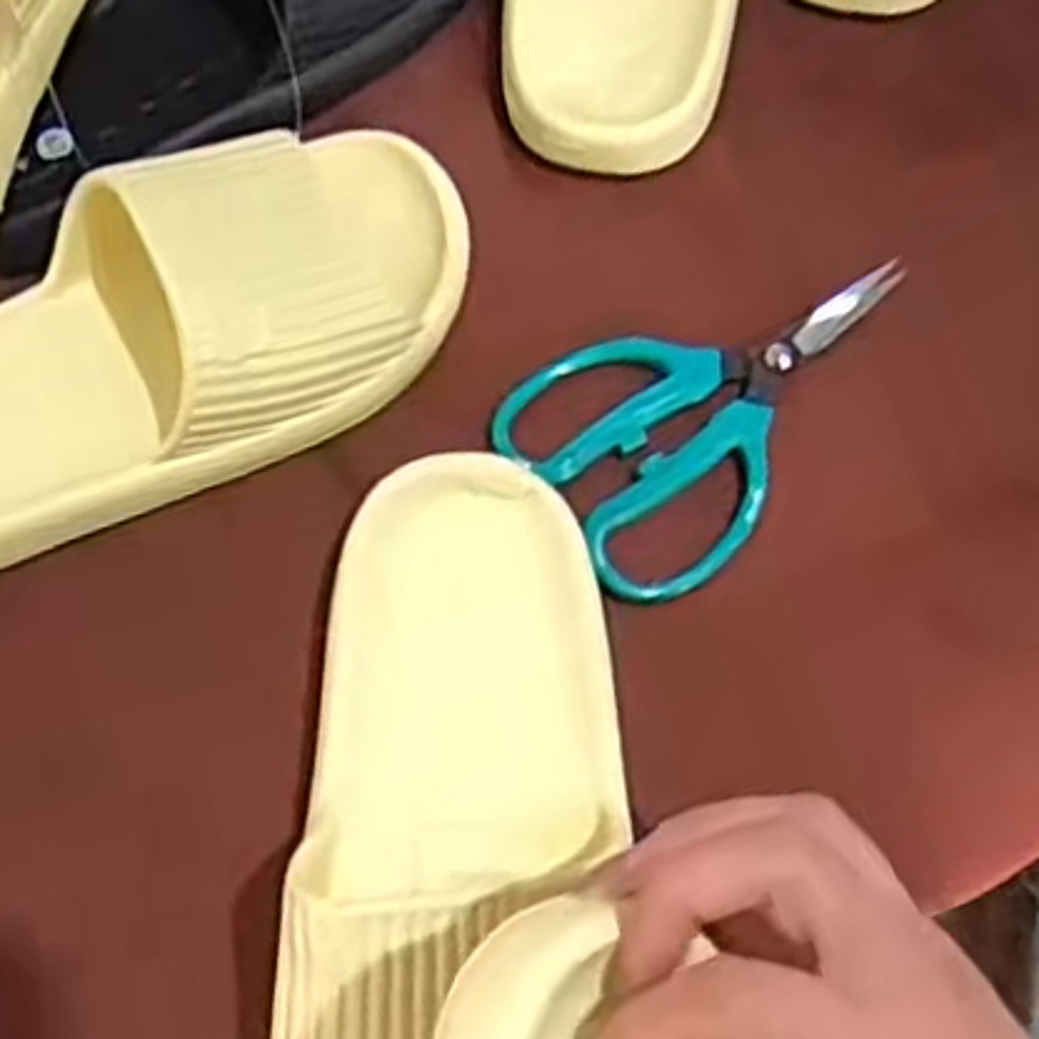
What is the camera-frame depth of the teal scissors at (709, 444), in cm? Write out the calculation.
Edges: (582, 525), (905, 269)
Real size across the line of sight ≈ 14.2 cm
Apparent size = √((905 - 582)² + (525 - 269)²) = 412 px
Focal length ≈ 1480 px
Depth = focal length · real size / apparent size = 1480 · 14.2 / 412 = 51.0 cm
